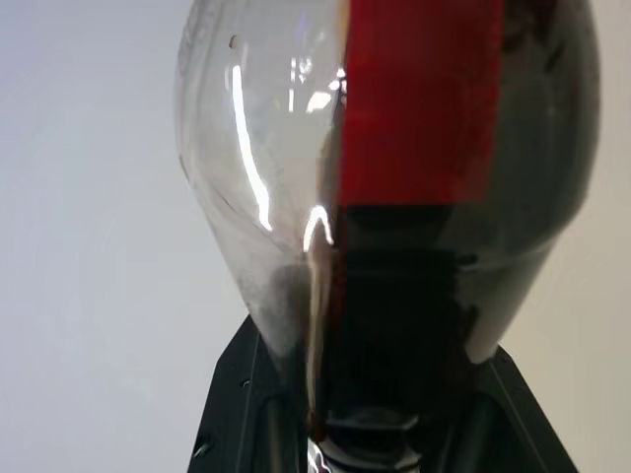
Question: How far from the camera would you say the spot at (219, 389) is, in cm? A rough figure will do. Answer in a sentence.
Answer: The spot at (219, 389) sits 6cm from the camera.

Question: How far from the camera would you say the spot at (562, 454) is, in cm? A rough figure will do. Answer in a sentence.
Answer: The camera is separated from the spot at (562, 454) by 6cm.

Question: Estimate the camera's range to the spot at (211, 398). [cm] A rough figure will do. Answer in a sentence.
Answer: The spot at (211, 398) sits 6cm from the camera.

Question: Tell me the distance from the viewpoint to the spot at (507, 416). [cm] A rough figure will do. Answer in a sentence.
Answer: Measured from the camera, the spot at (507, 416) is 7cm away.

Question: Please compute the straight-line distance between the spot at (562, 454) and the spot at (219, 389). [cm] A rough figure will do. Answer in a sentence.
Answer: The Euclidean distance from the spot at (562, 454) to the spot at (219, 389) measures 6cm.

